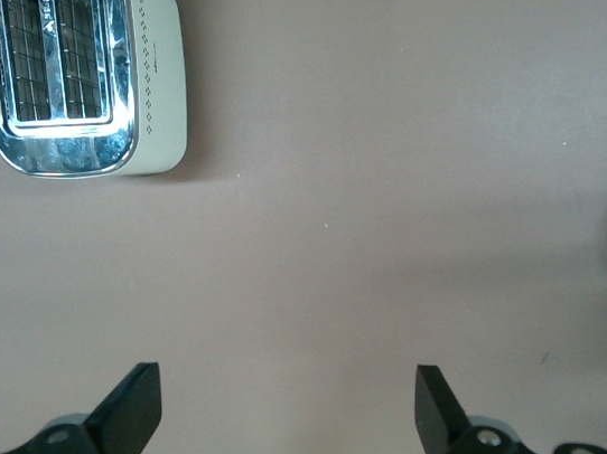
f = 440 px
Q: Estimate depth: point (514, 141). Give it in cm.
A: Somewhere near 57.5 cm.
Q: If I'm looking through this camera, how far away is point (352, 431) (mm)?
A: Roughly 645 mm from the viewpoint.
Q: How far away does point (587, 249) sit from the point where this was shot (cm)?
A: 58.9 cm or so.
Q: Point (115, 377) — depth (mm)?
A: Roughly 656 mm.
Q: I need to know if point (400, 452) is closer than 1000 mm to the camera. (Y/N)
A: Y
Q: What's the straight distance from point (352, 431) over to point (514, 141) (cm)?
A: Roughly 47.7 cm.
